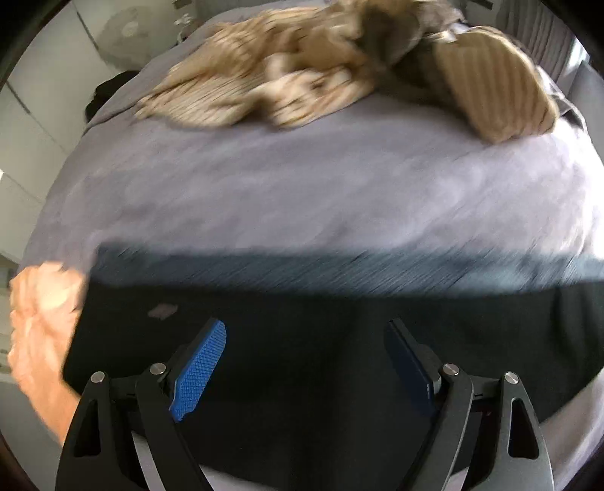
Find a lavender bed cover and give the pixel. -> (283, 188)
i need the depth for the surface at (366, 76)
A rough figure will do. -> About 27 cm.
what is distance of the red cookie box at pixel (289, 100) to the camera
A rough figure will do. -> Not in this picture.
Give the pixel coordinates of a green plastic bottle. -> Not found.
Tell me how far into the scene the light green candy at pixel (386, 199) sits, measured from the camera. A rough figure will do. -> Not found.
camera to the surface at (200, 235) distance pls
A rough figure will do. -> About 21 cm.
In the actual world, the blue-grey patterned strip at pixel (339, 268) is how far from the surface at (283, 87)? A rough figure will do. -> About 23 cm.
